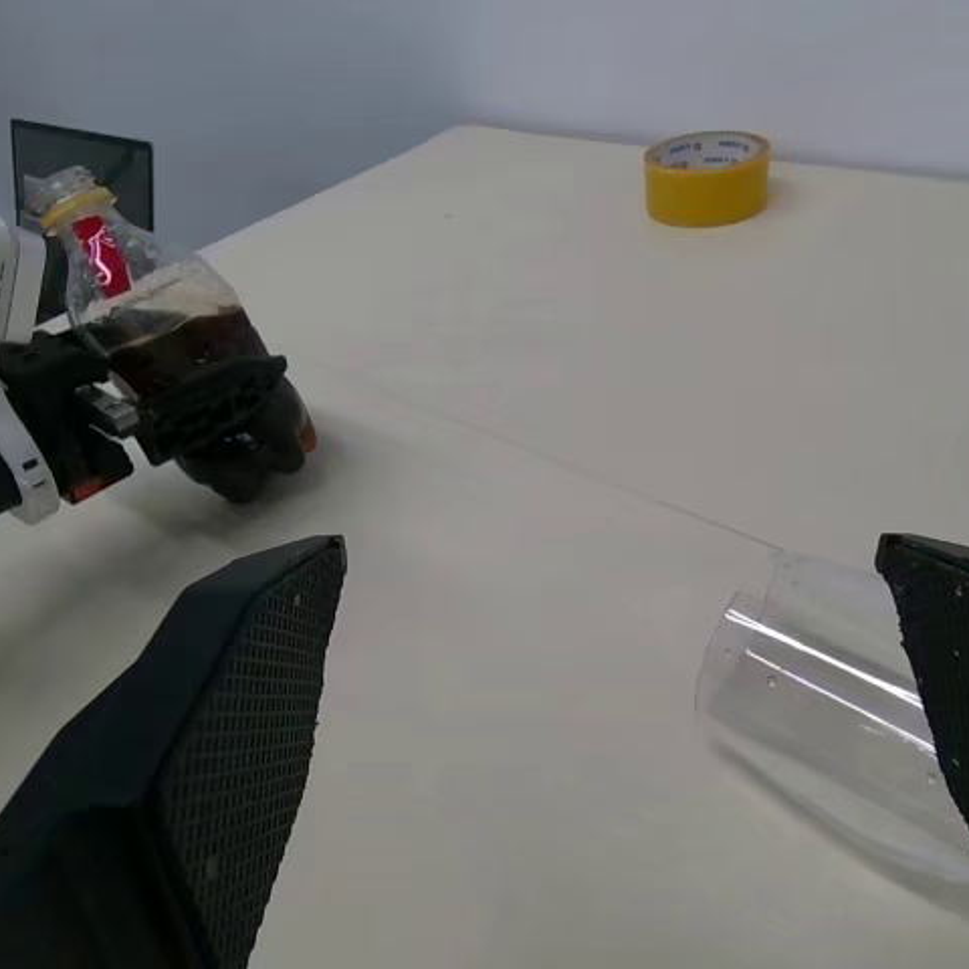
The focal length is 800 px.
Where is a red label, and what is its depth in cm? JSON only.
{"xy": [93, 237], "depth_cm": 30.8}
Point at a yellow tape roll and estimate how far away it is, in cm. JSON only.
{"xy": [709, 176], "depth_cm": 51.4}
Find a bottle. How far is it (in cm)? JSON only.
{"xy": [148, 303], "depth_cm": 31.3}
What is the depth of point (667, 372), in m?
0.41
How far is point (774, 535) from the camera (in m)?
0.31
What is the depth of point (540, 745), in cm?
25.7
